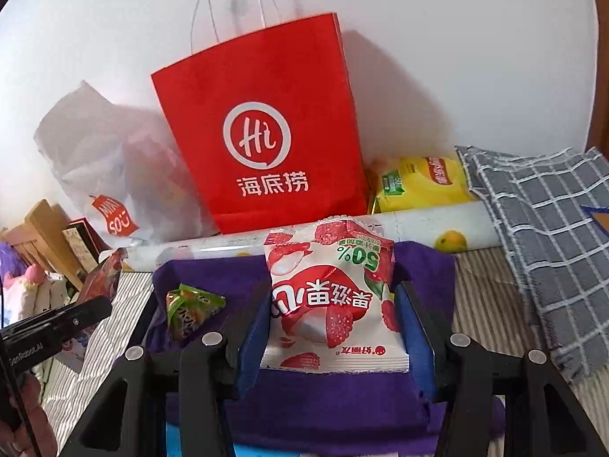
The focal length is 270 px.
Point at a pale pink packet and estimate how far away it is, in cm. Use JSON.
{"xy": [334, 321], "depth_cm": 9.5}
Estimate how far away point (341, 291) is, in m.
0.10
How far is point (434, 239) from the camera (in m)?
0.29
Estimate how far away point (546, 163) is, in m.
0.31
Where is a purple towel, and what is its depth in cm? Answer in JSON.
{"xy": [366, 412], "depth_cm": 18.0}
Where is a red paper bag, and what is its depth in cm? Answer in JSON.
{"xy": [260, 112], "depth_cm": 27.1}
